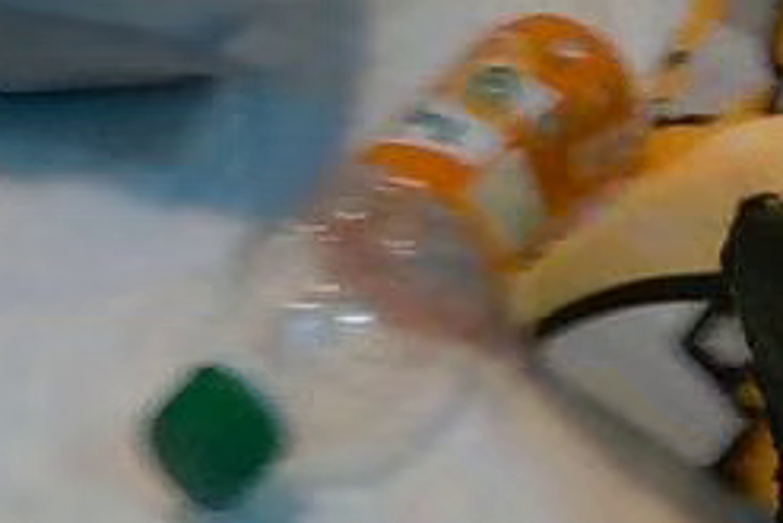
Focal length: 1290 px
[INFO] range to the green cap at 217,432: 276 millimetres.
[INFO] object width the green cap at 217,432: 26 millimetres.
